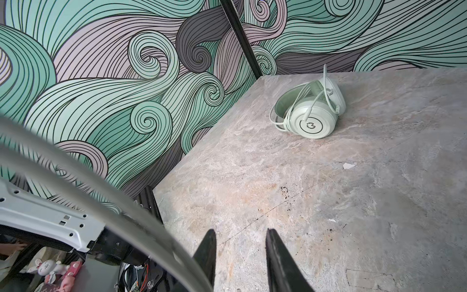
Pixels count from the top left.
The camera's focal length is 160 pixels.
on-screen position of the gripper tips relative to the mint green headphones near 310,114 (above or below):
below
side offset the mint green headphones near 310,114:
right: 0.162 m
